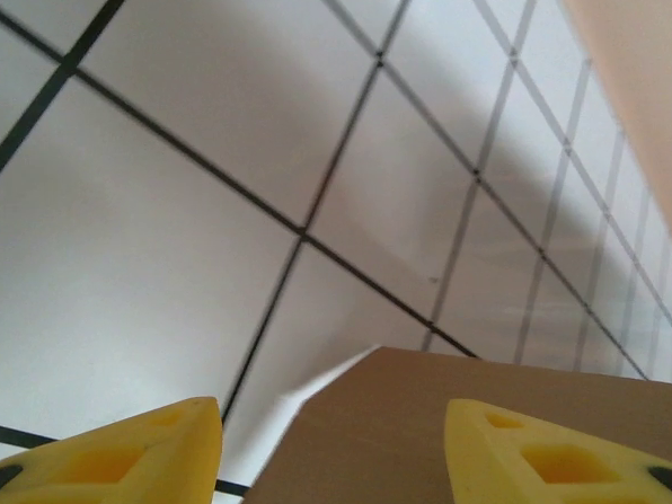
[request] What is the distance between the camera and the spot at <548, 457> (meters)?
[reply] Approximately 0.072 meters.
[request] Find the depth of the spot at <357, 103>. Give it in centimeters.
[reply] Approximately 21.0 centimeters.
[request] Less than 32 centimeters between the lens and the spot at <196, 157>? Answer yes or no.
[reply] Yes.
